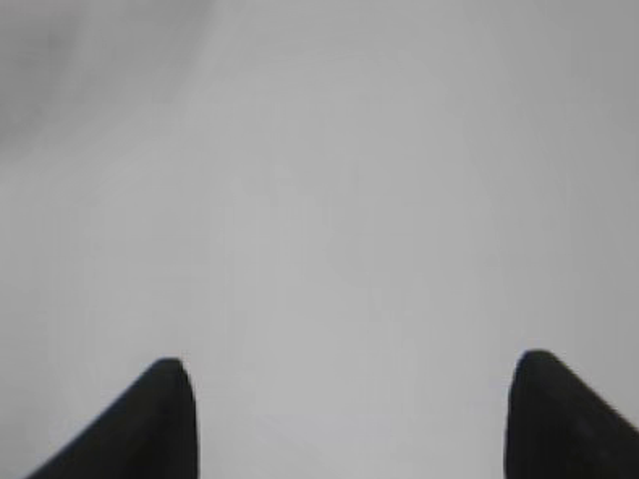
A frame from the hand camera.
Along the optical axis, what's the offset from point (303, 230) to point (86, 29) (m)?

0.101 m farther.

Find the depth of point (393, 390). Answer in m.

Looks like 0.352 m.

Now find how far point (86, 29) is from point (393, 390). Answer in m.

About 0.309 m apart.

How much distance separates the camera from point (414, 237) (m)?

Point (414, 237) sits about 0.400 m away.

